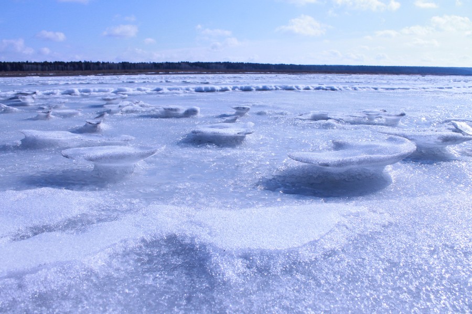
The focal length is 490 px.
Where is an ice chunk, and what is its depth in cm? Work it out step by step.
Position in the image: (358, 154)
Endpoints: (290, 157), (415, 148)
Size in pixels = sqrt((415 - 290)**2 + (157 - 148)**2) = 125 px
Actual size ~ 40.0 cm
Distance = focal length * actual size / size in pixels = 490 * 40.0 / 125 = 156.8 cm
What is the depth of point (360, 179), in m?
1.578
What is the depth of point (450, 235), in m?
1.203
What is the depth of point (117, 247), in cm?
113.5
